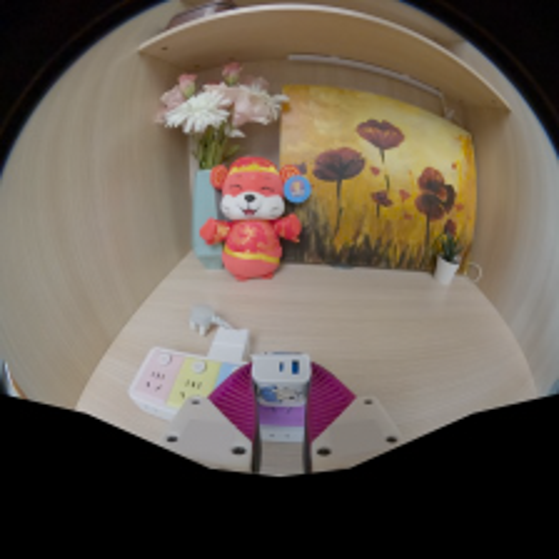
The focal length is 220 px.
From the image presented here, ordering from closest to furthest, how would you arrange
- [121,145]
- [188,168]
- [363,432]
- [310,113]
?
[363,432], [121,145], [310,113], [188,168]

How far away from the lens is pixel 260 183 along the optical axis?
1.133 feet

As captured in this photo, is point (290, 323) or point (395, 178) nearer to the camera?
point (290, 323)

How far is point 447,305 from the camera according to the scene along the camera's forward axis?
0.330m

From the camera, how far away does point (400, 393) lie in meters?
0.199

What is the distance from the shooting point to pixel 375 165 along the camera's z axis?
0.369 metres

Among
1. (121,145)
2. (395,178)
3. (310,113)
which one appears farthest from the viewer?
(395,178)

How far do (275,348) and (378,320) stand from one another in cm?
16.4

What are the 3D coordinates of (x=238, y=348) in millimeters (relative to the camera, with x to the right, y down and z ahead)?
(-45, 76, 228)

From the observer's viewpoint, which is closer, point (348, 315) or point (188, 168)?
point (348, 315)

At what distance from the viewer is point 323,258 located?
0.449m

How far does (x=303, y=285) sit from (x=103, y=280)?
343 millimetres

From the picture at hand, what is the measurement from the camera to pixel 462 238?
0.392 m

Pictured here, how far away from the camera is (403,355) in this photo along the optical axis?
247mm

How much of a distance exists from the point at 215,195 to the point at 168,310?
223 mm

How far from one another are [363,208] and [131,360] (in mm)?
485

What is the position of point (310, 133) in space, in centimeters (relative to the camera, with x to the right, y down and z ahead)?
(6.1, -29.0, 36.2)

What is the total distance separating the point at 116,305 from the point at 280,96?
48.4 cm

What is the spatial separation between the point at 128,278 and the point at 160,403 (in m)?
0.242

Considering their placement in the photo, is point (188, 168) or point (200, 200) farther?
point (188, 168)

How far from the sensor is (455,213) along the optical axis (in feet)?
1.227

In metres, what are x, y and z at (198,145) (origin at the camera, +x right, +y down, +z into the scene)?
(-0.152, -0.248, 0.331)

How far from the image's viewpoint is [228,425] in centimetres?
7.6
